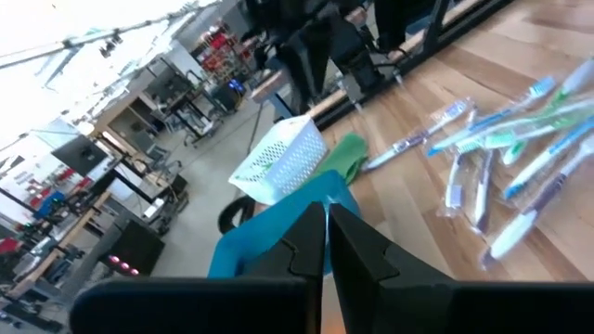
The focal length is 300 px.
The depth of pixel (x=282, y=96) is 194.9 cm.
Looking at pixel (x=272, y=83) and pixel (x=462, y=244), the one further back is pixel (x=272, y=83).
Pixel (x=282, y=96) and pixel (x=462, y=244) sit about 174.7 cm from each other.
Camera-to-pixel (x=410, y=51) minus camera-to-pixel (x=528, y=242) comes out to 43.0 cm.
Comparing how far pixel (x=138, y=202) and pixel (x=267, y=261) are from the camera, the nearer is pixel (x=267, y=261).
